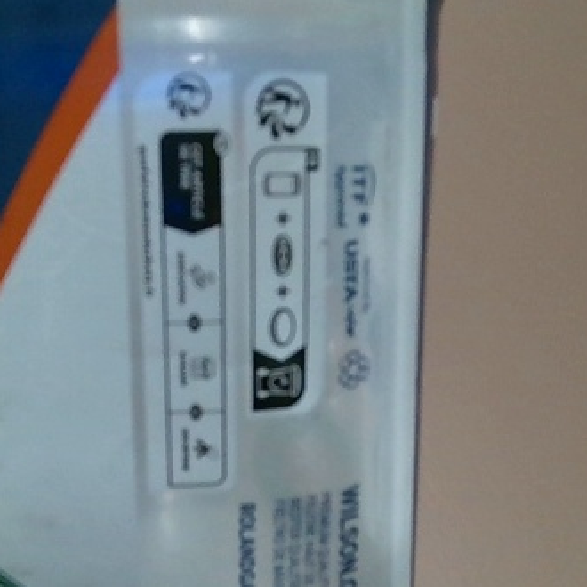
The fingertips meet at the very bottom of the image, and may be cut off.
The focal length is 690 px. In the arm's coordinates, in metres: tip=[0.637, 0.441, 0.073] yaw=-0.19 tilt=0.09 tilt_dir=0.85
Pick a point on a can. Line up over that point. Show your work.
Can: pixel (180, 84)
Where the gripper would land: (215, 486)
Offset right in the picture ≈ -0.001 m
Offset up in the picture ≈ 0.090 m
Picture right, in the arm's axes = (cos(yaw), sin(yaw)) = (cos(-0.19), sin(-0.19)) = (0.982, -0.189)
Picture up, in the arm's axes = (-sin(yaw), cos(yaw)) = (0.189, 0.982)
Move = offset right · picture right + offset up · picture up = -0.001 · (0.982, -0.189) + 0.090 · (0.189, 0.982) = (0.016, 0.089) m
Target = tip + move = (0.637, 0.441) + (0.016, 0.089) = (0.653, 0.530) m
Length of the move = √(0.016² + 0.089²) = 0.090 m
Lined up before the move (within 0.02 m)? 0.090 ≥ 0.02, so no
